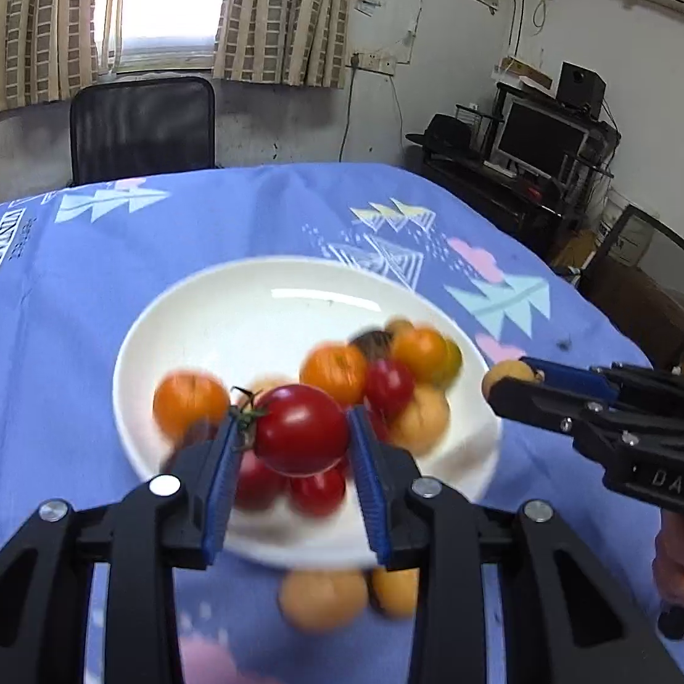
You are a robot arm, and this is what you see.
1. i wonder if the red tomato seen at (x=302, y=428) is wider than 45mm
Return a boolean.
false
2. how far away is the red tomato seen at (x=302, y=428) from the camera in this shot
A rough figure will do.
104mm
